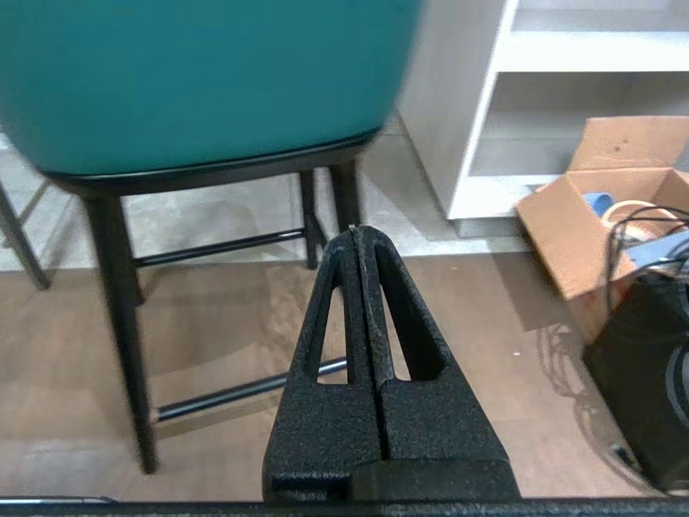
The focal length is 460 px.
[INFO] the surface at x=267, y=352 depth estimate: 916 mm
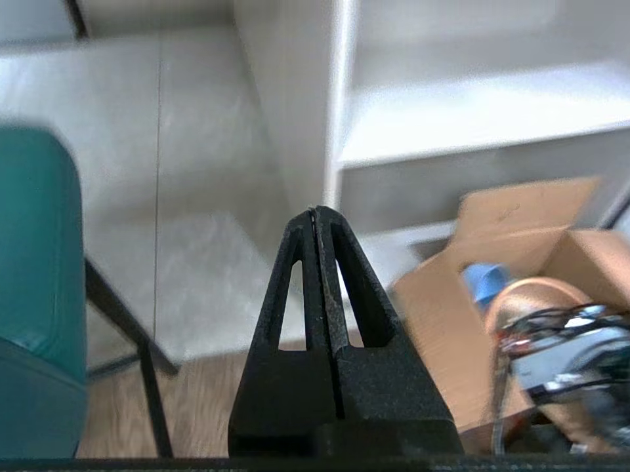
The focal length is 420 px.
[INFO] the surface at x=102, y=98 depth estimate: 1576 mm
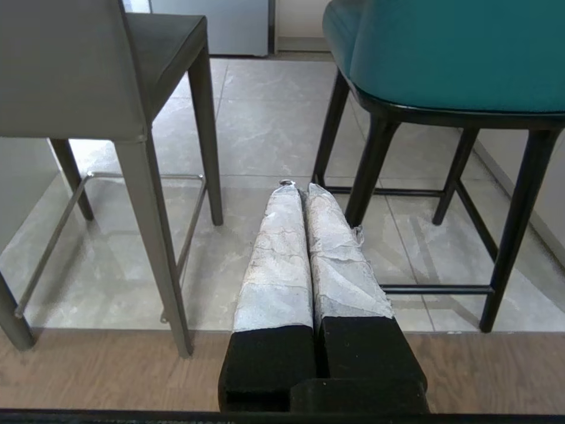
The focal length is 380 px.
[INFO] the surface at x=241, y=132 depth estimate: 1539 mm
